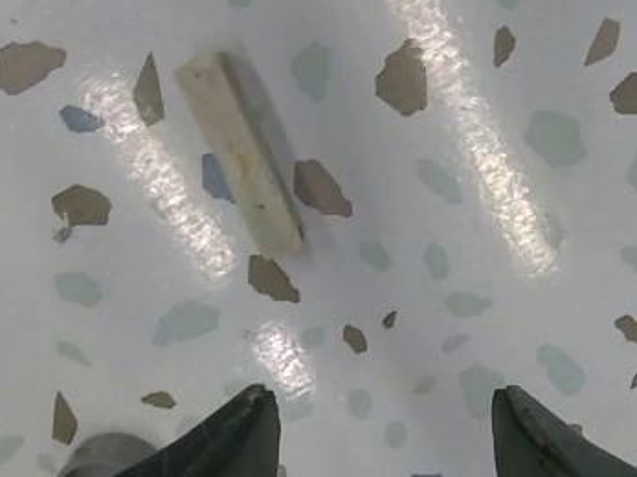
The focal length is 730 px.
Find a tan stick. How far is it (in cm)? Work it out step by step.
Pixel: (246, 151)
Edge pixels: (196, 60), (286, 255)
Apparent size = √((286 - 196)² + (255 - 60)²) = 215 px
Actual size ≈ 5.3 cm
Depth = focal length · actual size / apparent size = 730 · 5.3 / 215 = 18.0 cm
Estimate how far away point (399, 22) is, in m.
0.194
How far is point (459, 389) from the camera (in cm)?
23.5
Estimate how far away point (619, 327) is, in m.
0.231
